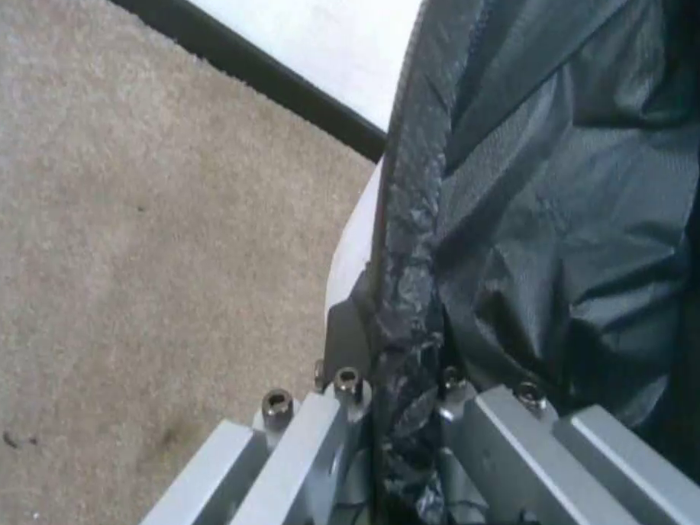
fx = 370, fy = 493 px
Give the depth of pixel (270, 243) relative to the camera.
Measured from the camera, pixel (270, 243) is 509mm away.
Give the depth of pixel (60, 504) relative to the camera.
Measured from the camera, pixel (60, 504) is 319mm away.
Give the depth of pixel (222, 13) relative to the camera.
Measured from the camera, pixel (222, 13) is 495mm away.
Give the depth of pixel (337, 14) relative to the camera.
Measured from the camera, pixel (337, 14) is 490mm away.
